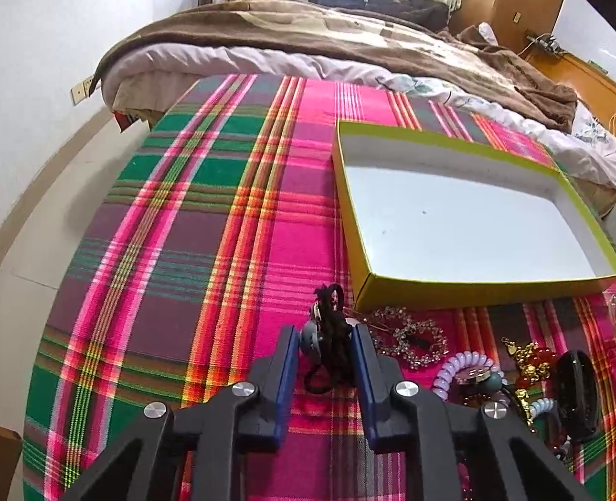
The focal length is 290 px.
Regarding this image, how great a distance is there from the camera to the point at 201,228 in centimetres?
17.8

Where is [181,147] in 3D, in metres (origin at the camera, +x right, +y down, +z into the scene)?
(-0.112, -0.091, 0.231)

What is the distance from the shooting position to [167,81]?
0.554m

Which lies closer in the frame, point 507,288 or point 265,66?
point 507,288

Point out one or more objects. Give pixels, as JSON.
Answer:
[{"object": "black cord", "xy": [330, 338]}]

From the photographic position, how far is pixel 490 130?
1.150 feet

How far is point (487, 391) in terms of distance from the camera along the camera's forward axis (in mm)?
117

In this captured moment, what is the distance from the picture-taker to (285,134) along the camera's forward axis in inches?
10.06

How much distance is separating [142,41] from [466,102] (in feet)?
2.659

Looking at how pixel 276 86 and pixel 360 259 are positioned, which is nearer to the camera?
pixel 360 259

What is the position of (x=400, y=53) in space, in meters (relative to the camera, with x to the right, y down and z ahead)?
(0.278, -0.622, 0.737)

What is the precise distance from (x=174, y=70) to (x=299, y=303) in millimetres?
664

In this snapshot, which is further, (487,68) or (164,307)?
(487,68)

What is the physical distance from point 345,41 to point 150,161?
79.0 cm

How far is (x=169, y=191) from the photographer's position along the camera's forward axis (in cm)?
19.6

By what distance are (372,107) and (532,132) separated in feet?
2.109

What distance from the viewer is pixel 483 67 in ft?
3.482

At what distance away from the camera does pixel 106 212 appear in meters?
0.177
